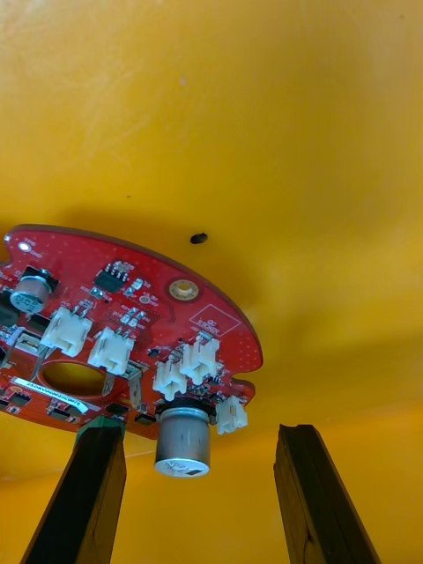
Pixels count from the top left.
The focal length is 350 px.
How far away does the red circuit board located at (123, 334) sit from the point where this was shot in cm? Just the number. 8.2
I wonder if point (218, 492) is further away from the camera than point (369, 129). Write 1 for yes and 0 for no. 1
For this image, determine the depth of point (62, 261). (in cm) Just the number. 6.7
